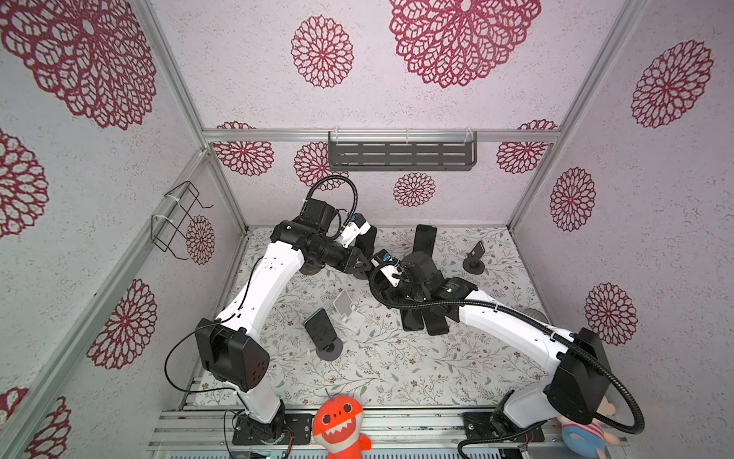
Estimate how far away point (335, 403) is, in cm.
72.3
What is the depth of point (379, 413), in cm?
78.9
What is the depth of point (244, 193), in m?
1.146
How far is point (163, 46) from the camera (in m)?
0.750
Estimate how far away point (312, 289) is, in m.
1.041
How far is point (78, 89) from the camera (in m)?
0.554
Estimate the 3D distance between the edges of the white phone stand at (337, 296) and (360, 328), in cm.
15.1
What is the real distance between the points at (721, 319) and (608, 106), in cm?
59.5
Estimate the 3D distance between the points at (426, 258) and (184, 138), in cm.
84.3
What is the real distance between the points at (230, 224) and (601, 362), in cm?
124.8
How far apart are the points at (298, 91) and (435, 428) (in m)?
1.042
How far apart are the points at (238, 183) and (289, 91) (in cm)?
42.2
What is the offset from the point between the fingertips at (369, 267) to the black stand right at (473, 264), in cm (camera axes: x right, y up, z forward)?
39.7, -0.4, 32.1
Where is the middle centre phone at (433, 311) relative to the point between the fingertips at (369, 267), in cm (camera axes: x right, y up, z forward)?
13.2, -8.7, -15.4
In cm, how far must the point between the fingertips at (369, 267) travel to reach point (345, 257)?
10.4
